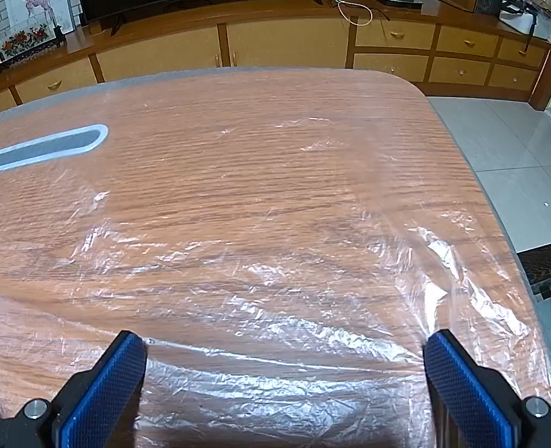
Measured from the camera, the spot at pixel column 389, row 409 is 98 mm away.
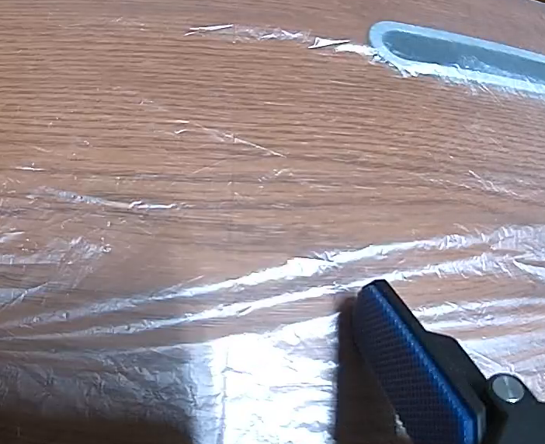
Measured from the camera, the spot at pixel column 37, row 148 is 134 mm away.
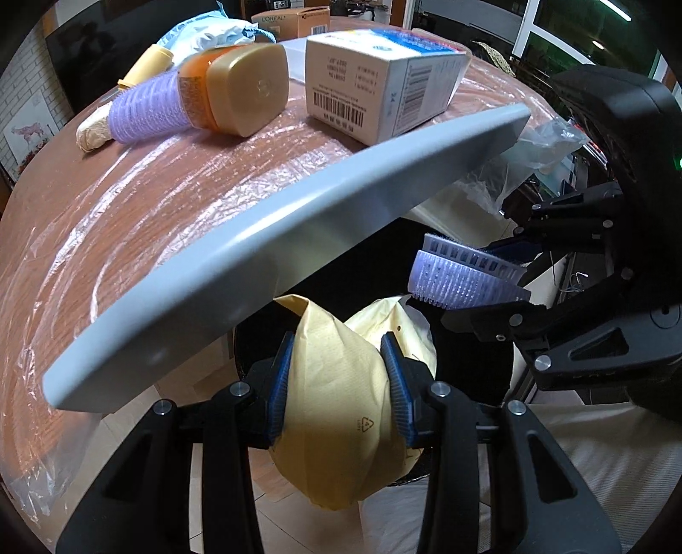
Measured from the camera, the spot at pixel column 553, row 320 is 84 mm away.
